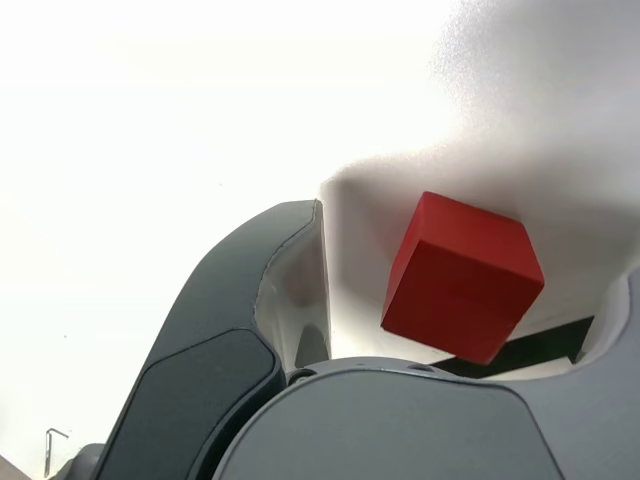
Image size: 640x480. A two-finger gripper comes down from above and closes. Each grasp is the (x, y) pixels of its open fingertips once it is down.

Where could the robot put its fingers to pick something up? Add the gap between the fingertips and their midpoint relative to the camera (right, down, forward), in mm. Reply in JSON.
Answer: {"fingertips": [[360, 203], [559, 292]], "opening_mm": 83, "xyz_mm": [55, 3, 150]}

